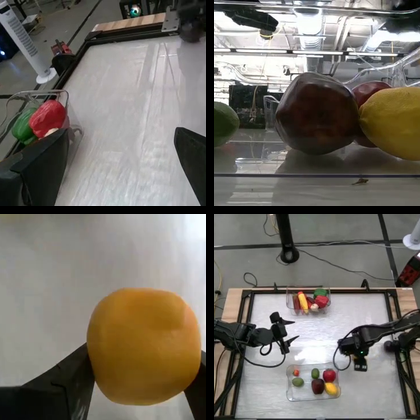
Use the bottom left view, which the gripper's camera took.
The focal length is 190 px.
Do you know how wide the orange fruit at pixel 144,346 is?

4.6 centimetres

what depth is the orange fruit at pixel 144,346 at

7.0 centimetres

